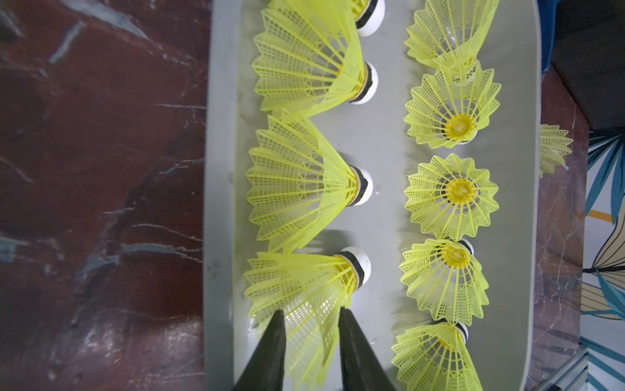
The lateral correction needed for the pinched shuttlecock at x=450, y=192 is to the right.
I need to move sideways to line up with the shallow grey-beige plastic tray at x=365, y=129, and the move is 4.2 centimeters to the right.
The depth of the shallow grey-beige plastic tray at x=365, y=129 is 17.3 centimeters.
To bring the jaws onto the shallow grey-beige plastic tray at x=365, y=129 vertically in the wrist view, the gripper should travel 5.3 centimeters up.
